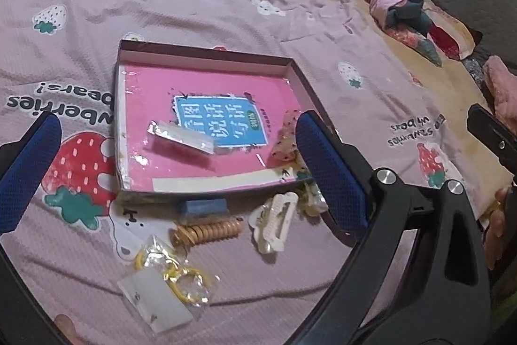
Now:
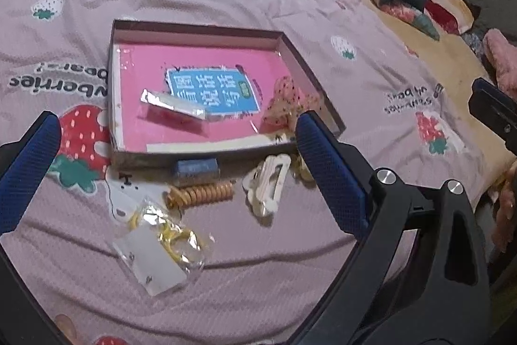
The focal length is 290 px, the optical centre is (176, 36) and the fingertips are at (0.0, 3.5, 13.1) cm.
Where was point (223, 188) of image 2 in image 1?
[229, 226]
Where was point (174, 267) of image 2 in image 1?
[179, 306]
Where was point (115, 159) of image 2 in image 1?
[121, 196]
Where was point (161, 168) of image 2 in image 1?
[167, 205]
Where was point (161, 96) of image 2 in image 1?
[168, 127]
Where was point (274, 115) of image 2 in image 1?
[283, 151]
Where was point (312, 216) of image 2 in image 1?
[316, 252]
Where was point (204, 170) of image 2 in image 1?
[213, 211]
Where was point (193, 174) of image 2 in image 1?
[201, 214]
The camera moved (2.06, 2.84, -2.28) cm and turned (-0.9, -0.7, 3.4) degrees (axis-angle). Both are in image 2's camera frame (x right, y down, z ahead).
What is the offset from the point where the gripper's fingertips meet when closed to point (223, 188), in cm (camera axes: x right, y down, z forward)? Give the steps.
In image 1: (229, 226)
Lens distortion: too large to triangulate
Depth ≈ 27.0 cm
Right of the camera ≈ 4.9 cm
Down from the camera ≈ 15.9 cm
From the fingertips = (right, down, depth) − fingertips = (4.9, 15.9, 27.0) − (0.0, 3.5, 13.1) = (4.9, 12.4, 13.9) cm
Between the fingers? no
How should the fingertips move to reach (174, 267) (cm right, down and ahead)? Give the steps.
In image 1: (179, 306)
Lens distortion: too large to triangulate
Depth ≈ 18.7 cm
Right of the camera ≈ -0.1 cm
Down from the camera ≈ 19.5 cm
From the fingertips = (right, down, depth) − fingertips = (-0.1, 19.5, 18.7) − (0.0, 3.5, 13.1) = (-0.1, 16.0, 5.6) cm
Between the fingers? no
